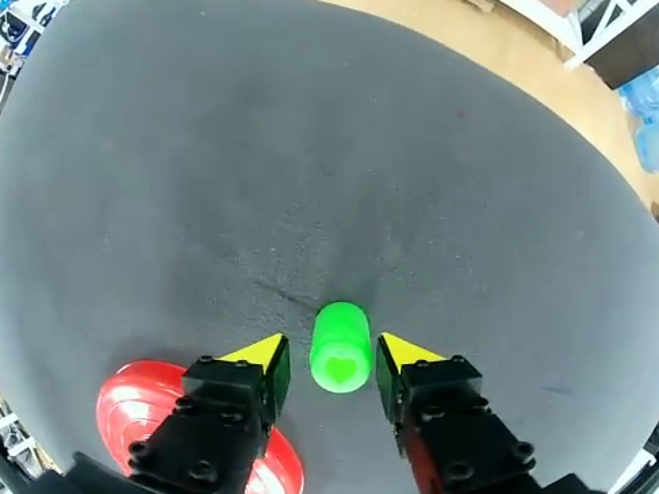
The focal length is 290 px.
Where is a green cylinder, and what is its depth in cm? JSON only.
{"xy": [341, 357], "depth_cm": 9.6}
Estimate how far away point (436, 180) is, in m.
0.147
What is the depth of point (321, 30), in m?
0.148
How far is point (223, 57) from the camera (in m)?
0.148
